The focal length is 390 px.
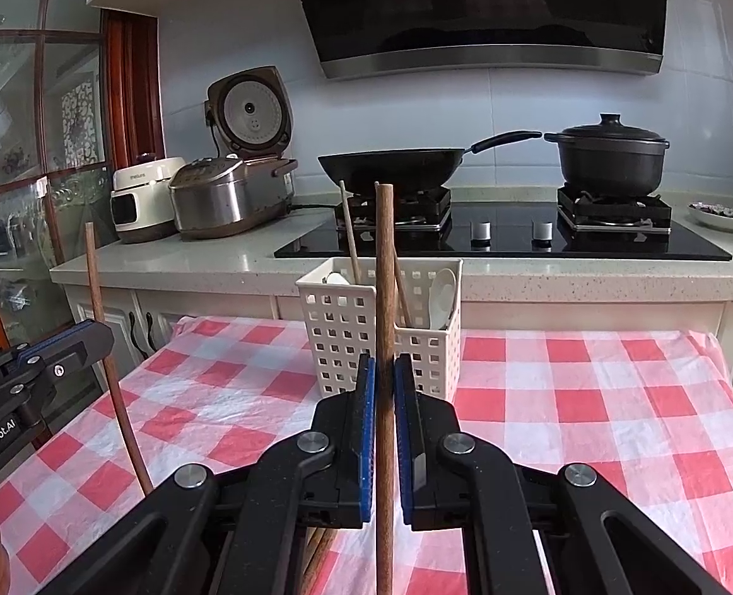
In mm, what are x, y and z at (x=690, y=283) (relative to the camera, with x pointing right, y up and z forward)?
(450, 10, 405)

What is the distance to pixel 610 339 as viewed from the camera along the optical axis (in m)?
0.47

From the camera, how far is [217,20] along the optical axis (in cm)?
101.5

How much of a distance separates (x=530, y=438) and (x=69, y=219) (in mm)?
1665

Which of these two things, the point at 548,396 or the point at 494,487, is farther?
the point at 548,396

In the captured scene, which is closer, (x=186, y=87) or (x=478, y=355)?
(x=478, y=355)

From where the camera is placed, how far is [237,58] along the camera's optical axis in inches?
41.69

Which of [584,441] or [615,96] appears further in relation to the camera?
[615,96]

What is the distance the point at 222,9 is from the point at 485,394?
4.516ft

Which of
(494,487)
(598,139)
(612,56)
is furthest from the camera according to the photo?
(612,56)

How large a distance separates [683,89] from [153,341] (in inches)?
61.01

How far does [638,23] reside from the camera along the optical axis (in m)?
0.58

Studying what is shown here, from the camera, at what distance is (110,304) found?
0.82 meters

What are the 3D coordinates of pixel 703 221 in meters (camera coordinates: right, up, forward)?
(0.757, 0.157, 0.621)

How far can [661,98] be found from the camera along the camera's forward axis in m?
0.75

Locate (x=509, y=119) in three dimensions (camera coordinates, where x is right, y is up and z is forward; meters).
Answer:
(0.384, 0.477, 0.921)

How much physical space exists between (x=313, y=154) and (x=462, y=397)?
3.068 ft

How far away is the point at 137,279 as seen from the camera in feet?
2.35

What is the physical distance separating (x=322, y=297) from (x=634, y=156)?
1.948ft

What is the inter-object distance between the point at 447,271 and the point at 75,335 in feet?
1.08

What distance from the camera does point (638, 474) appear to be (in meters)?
0.26

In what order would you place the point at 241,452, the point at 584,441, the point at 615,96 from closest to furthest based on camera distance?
the point at 584,441 < the point at 241,452 < the point at 615,96

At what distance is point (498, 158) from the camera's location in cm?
97.8
